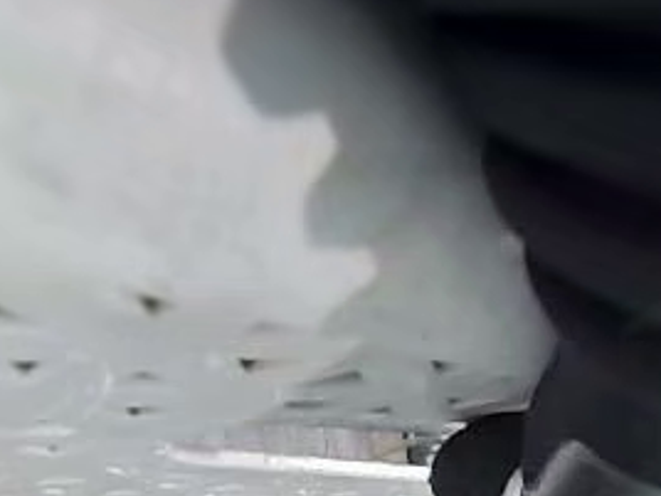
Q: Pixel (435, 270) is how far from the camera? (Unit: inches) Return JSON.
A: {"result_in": 2.7}
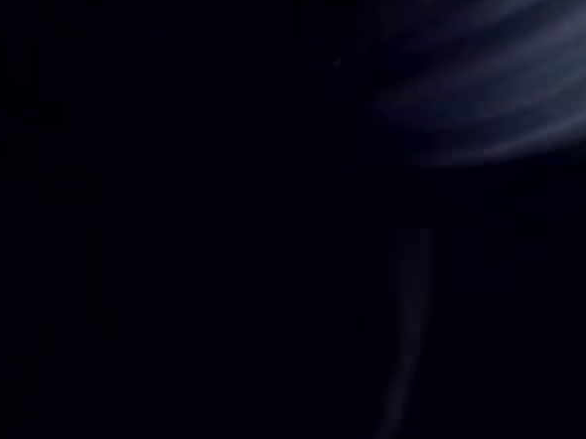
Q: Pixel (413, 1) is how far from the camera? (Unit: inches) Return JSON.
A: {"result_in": 2.2}
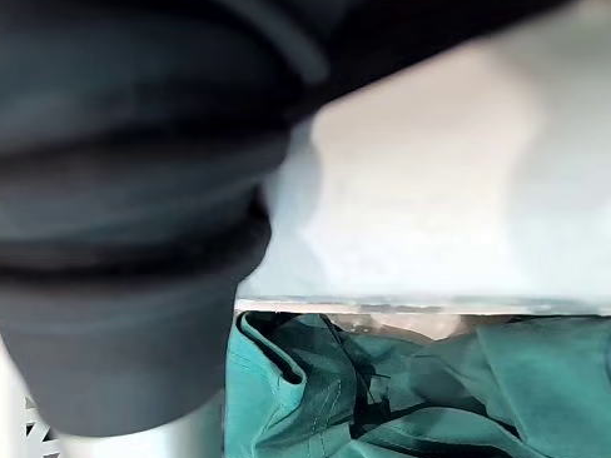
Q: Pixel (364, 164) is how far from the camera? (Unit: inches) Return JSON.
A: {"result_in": 2.7}
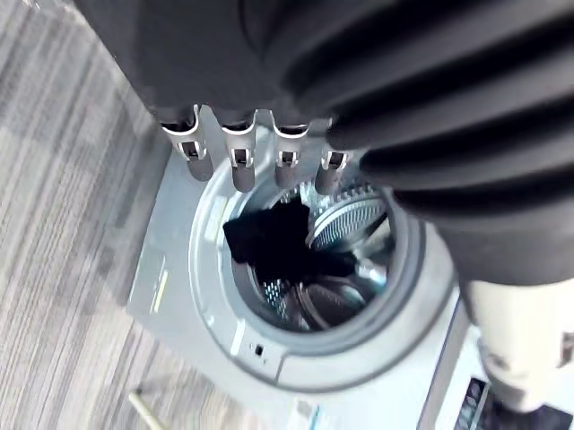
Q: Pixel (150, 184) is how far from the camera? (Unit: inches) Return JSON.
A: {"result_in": 24.4}
